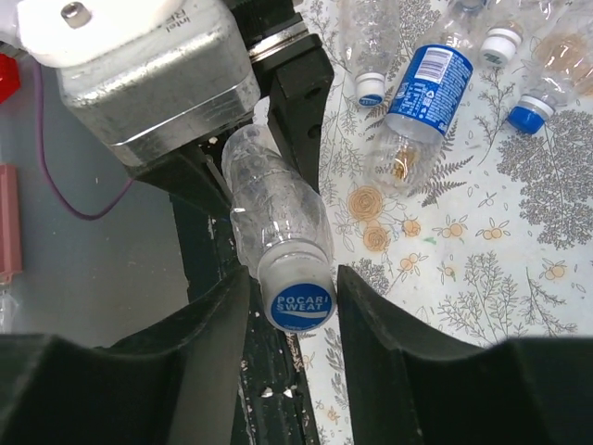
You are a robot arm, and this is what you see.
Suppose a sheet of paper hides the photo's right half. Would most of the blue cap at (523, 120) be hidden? yes
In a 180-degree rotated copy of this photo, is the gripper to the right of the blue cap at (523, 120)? yes
